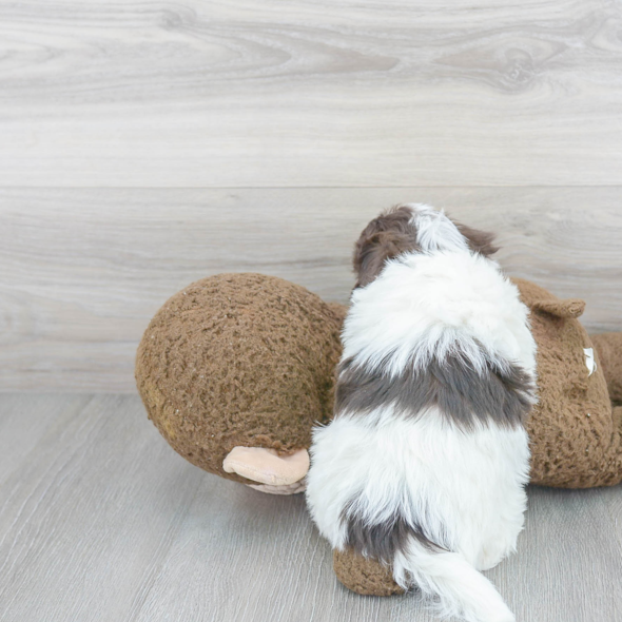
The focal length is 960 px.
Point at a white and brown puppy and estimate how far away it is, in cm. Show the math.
Pixel: (430, 413)
Edges: (427, 208), (443, 613)
Span in pixels = √((443 − 427)² + (613 − 208)²) = 405 px
Physical span ≈ 24.3 cm
Depth = focal length × physical span ÷ span in pixels = 960 × 24.3 ÷ 405 = 57.6 cm
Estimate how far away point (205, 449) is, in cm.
61.4
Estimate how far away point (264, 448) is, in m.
0.613
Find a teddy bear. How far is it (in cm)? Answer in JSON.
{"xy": [578, 421], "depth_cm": 63.7}
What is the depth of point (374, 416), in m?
0.567
